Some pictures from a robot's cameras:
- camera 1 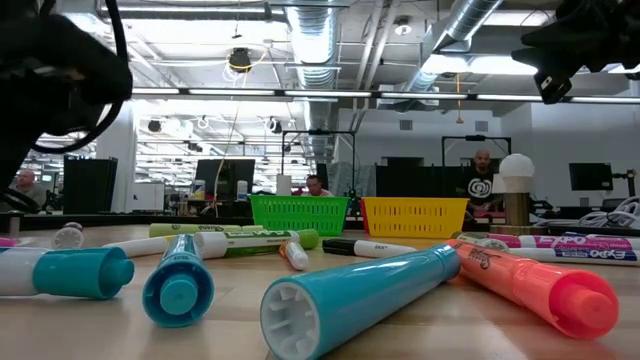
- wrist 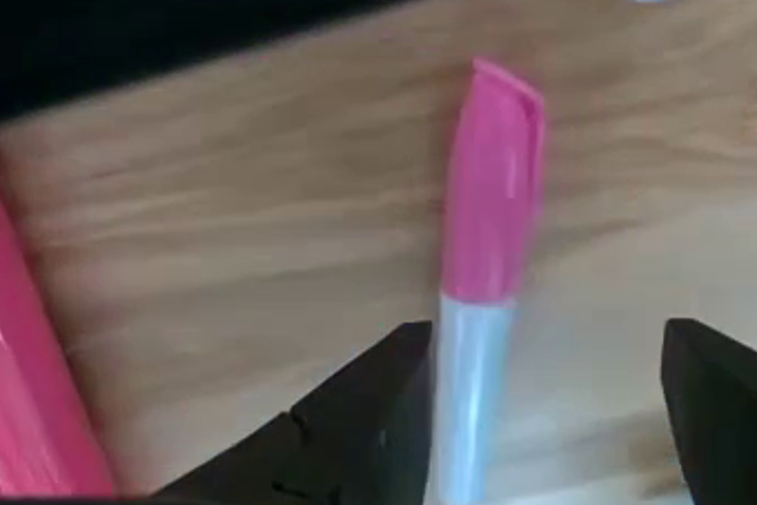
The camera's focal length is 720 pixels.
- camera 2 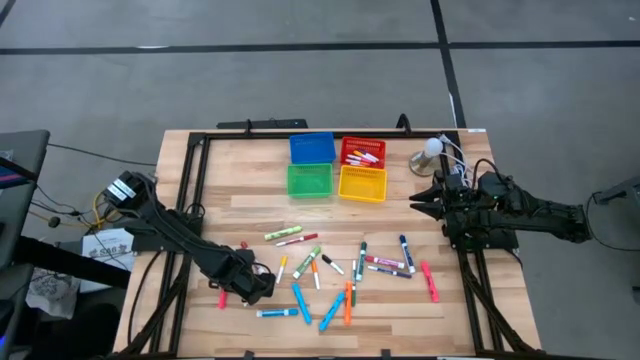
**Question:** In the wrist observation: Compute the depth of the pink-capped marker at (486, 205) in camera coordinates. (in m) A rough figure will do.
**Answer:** 0.12 meters

